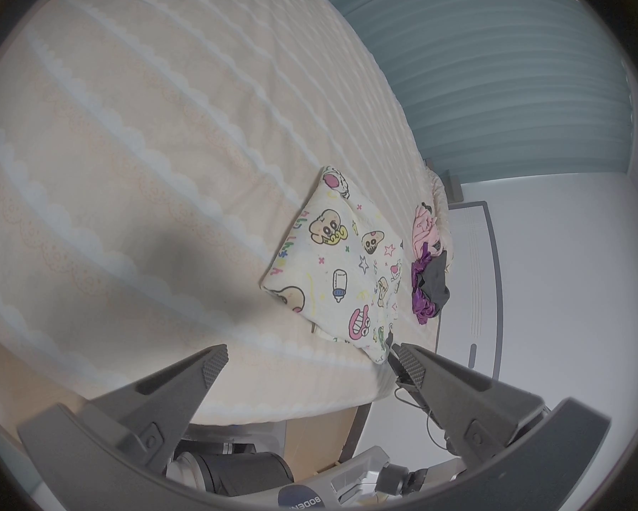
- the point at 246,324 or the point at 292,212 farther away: point at 292,212
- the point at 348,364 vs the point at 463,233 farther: point at 463,233
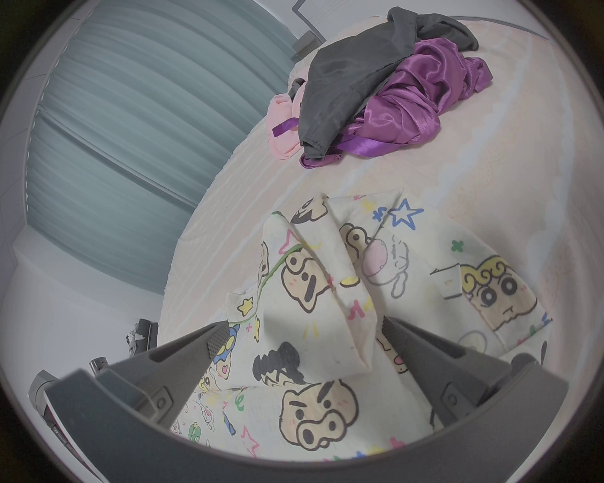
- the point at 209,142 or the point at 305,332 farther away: point at 209,142
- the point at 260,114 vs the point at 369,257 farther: point at 260,114
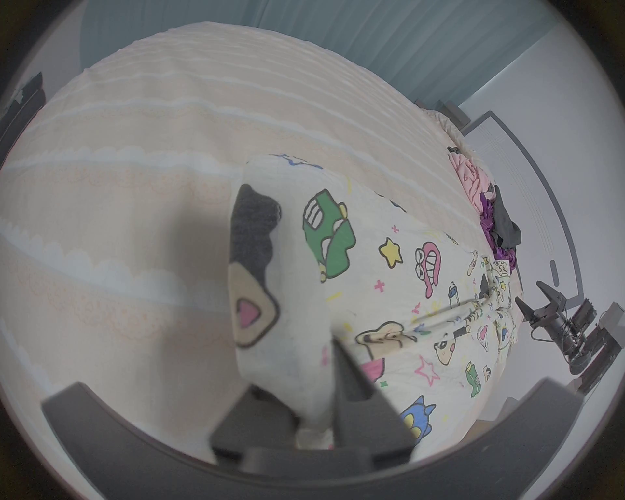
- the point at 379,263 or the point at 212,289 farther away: point at 379,263
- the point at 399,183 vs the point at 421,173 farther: point at 421,173
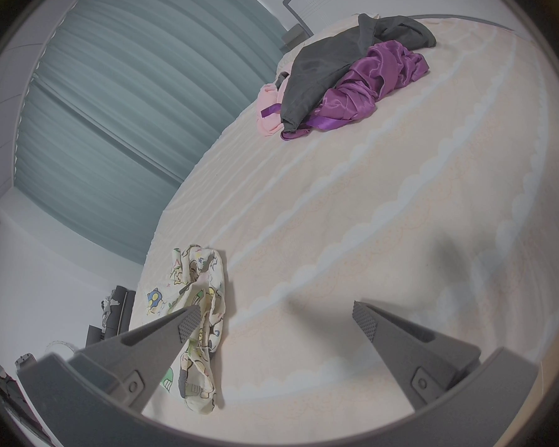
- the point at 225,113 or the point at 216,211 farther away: point at 225,113
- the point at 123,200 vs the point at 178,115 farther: point at 123,200
